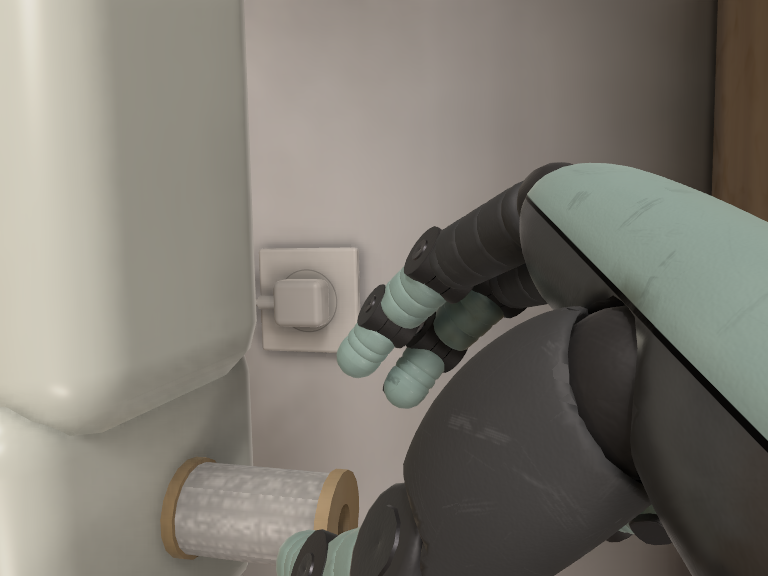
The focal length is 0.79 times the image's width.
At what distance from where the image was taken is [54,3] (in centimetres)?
14.0

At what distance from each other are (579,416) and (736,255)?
2.5 cm

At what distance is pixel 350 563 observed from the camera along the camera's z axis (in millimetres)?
110

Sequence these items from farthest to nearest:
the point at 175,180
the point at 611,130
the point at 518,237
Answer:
1. the point at 611,130
2. the point at 175,180
3. the point at 518,237

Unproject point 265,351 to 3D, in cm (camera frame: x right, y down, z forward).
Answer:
(-9.9, 5.3, 51.3)

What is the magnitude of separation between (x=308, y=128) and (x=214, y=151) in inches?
11.71

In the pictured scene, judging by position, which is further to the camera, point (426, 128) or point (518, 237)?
point (426, 128)

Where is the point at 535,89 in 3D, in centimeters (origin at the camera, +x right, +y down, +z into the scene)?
(10.8, -14.2, 43.8)

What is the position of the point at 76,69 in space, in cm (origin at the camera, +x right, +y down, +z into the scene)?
(-7.2, -5.1, 14.3)

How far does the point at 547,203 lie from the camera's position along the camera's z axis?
0.106 meters

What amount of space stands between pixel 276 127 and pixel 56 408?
1.239 ft

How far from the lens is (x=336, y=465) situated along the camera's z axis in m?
0.506

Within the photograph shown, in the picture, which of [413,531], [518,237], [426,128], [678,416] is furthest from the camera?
[426,128]

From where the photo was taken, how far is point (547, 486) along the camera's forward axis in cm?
7.5

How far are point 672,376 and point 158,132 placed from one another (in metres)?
0.150

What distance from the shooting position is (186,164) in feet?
0.599

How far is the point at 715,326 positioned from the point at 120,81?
0.147 metres

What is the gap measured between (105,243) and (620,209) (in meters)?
0.121

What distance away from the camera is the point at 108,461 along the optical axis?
16.5 cm

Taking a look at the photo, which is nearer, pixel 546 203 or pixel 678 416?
pixel 678 416

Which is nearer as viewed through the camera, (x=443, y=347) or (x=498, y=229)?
(x=498, y=229)

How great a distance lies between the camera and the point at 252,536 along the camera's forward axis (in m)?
0.182

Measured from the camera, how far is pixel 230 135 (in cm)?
20.8
